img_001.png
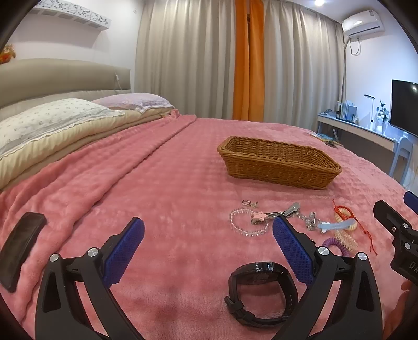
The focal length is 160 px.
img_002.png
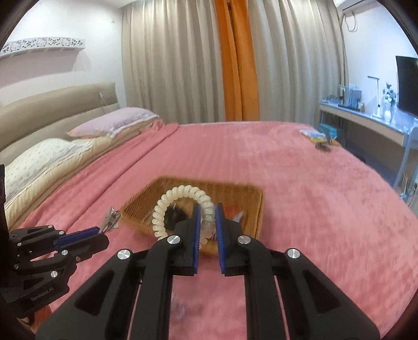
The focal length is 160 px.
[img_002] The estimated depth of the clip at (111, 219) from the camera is 14 cm.
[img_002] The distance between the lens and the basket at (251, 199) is 35 cm.
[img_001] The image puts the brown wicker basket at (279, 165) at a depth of 29 cm.
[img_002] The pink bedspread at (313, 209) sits 33 cm from the camera.
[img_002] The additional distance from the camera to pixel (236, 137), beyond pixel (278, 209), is 57 cm.
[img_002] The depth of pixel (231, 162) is 61 cm.
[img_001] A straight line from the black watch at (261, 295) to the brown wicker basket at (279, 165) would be 23 cm long.
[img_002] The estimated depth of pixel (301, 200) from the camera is 37 cm.
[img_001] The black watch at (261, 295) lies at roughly 12 cm from the camera.
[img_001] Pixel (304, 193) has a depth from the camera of 29 cm.
